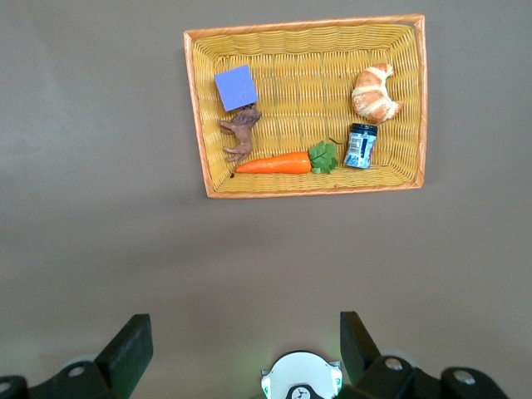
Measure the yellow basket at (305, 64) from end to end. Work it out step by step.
True size ≈ 39.2 cm
Endpoints: (195, 116), (426, 100)
Apparent size = √((426 - 195)² + (116 - 100)²) = 232 px
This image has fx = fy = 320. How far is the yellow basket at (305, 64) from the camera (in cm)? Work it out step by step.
Depth = focal length · true size / apparent size = 320 · 39.2 / 232 = 54.1 cm
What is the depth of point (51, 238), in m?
0.671
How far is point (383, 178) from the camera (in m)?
0.598
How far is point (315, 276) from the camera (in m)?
0.679
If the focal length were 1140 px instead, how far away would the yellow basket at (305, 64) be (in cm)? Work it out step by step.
Depth = focal length · true size / apparent size = 1140 · 39.2 / 232 = 192.6 cm
